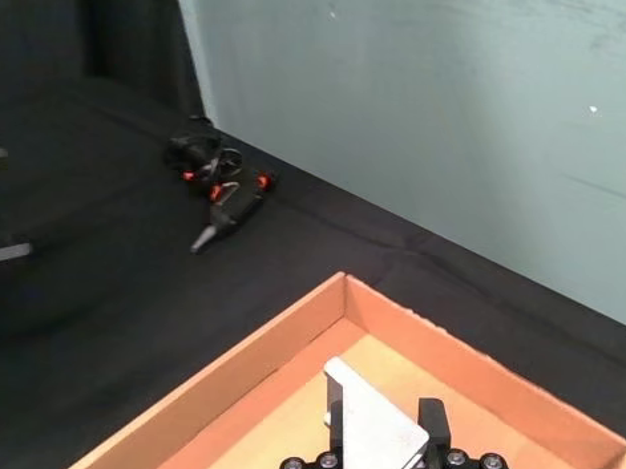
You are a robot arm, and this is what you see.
Can you see the box? yes
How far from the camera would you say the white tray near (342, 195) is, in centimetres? not found
whats closer to the camera the surface at (270, 197) or the surface at (484, 124) the surface at (270, 197)
